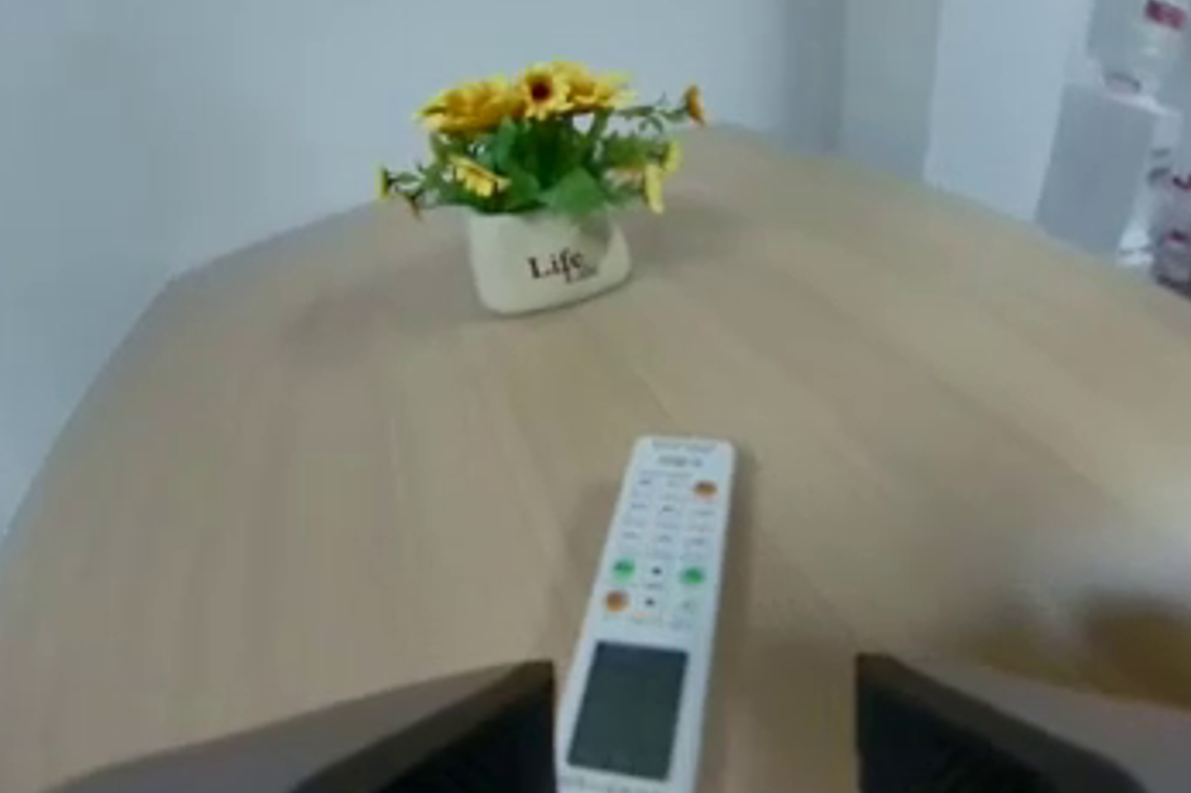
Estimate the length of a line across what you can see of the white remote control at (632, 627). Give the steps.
Actual span ≈ 4.7 cm
Endpoints: (583, 621), (716, 639)
Apparent span = √((716 − 583)² + (639 − 621)²) = 134 px
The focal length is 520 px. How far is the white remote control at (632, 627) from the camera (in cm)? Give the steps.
Depth = focal length × actual span / apparent span = 520 × 4.7 / 134 = 18.2 cm
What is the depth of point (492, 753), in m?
0.068
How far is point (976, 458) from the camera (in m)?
0.239
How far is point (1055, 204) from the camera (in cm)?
119.2
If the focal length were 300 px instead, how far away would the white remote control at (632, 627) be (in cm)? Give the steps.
Depth = focal length × actual span / apparent span = 300 × 4.7 / 134 = 10.5 cm
